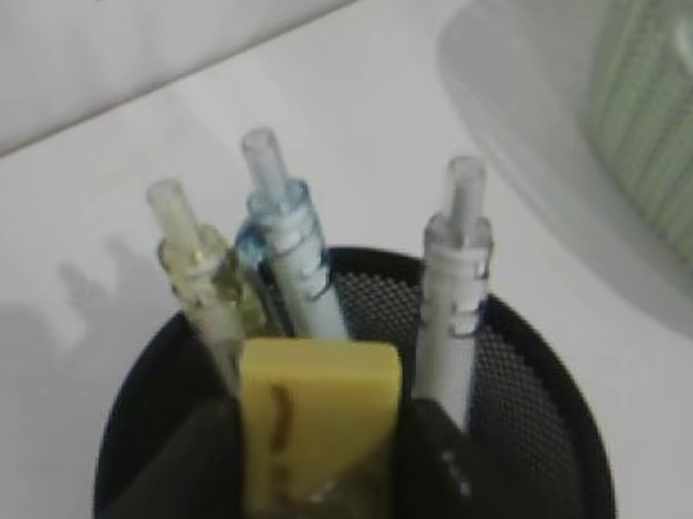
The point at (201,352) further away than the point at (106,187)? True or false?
false
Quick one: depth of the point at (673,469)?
approx. 239 millimeters
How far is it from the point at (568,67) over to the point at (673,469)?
approx. 142 millimeters
